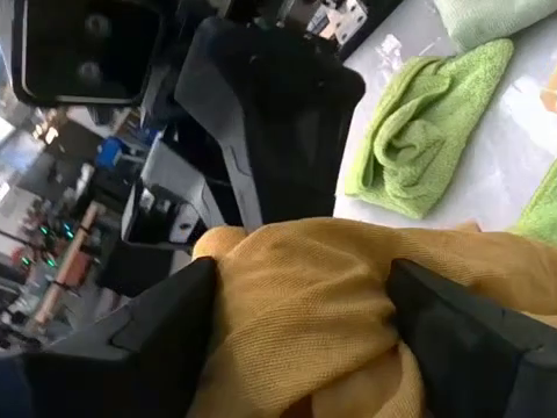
Prompt: If you measured straight from the point at (472, 242) to the point at (429, 28) with a ruler, what would you get (metres)?
Response: Approx. 0.380 m.

Prompt: If I'm looking through this camera, how far away is the point at (165, 355) (metres)?
Response: Approx. 0.066 m.

Prompt: distance camera the point at (78, 231)
Answer in metres.
Response: Approx. 3.479 m.

